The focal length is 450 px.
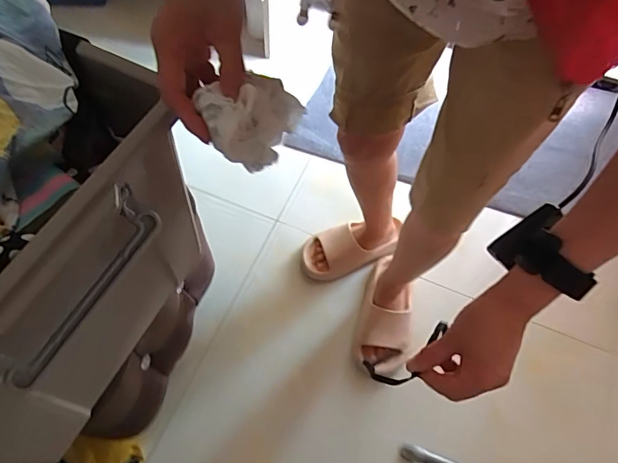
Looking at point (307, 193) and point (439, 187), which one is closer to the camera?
point (439, 187)

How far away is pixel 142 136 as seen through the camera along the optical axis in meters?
0.379

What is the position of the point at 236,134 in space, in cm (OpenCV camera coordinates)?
(-5.4, -7.3, 33.8)

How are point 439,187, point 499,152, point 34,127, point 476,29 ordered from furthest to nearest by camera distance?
point 439,187 > point 499,152 > point 476,29 > point 34,127

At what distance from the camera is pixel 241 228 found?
102.9cm

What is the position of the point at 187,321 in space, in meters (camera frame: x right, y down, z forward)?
(-0.223, 0.166, 0.828)

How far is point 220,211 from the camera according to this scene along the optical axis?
3.313ft

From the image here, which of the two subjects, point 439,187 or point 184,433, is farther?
point 184,433

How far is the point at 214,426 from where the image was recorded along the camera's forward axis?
2.907ft

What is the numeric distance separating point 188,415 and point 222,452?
98mm

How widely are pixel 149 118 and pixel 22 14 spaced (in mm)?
166

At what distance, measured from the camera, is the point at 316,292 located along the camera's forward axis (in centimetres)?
101.4

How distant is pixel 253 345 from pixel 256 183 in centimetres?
37.3

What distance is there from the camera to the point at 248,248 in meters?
1.024

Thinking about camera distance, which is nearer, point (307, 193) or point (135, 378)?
point (135, 378)

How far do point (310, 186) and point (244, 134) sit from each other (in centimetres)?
78.6

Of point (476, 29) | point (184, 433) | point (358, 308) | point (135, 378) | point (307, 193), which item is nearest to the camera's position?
point (476, 29)

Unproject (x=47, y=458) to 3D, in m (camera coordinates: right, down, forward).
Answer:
(-0.284, 0.246, 0.490)

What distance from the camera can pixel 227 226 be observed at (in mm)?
1013

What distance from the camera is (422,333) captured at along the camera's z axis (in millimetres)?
975

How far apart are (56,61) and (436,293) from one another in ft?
2.709

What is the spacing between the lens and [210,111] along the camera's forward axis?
337 mm

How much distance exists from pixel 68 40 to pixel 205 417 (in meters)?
0.718
